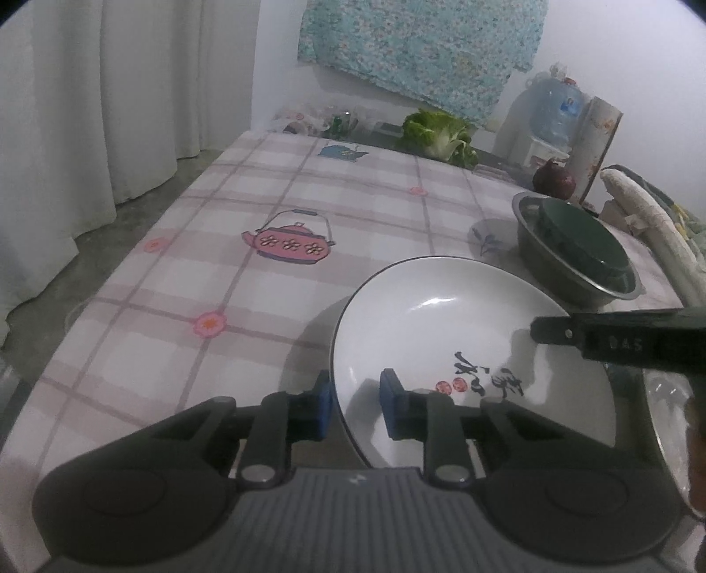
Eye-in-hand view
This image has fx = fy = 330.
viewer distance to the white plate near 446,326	20.6 cm
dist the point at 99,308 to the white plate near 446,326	24.1 cm
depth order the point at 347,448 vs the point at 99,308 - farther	The point at 99,308
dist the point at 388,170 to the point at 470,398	31.7 cm
